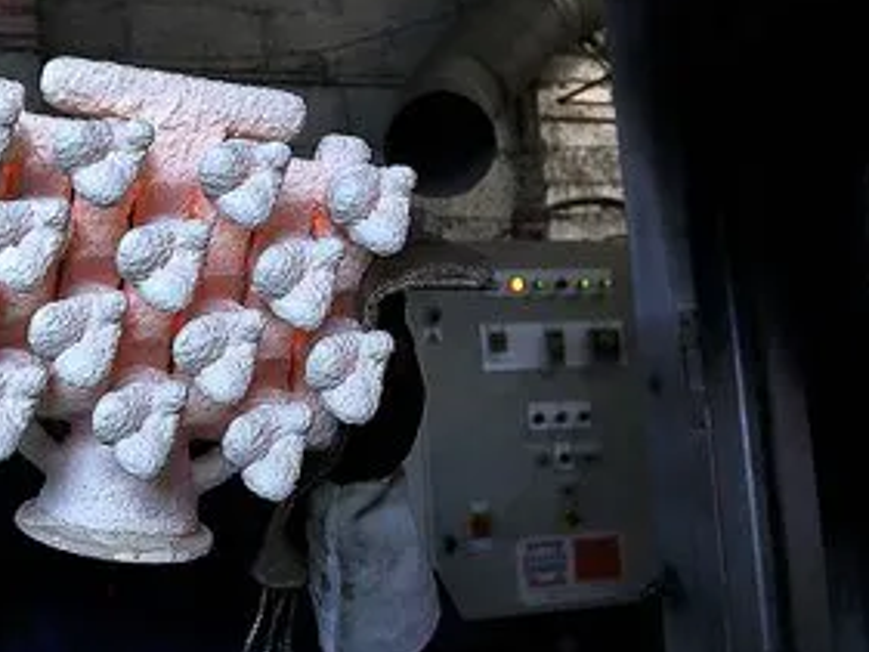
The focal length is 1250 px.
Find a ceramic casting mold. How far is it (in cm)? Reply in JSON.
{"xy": [149, 298], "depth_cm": 85.7}
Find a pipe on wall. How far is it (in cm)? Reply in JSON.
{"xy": [502, 44], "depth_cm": 298.4}
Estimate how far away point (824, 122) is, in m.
1.549
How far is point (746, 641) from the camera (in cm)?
160.6
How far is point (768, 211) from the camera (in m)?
1.589
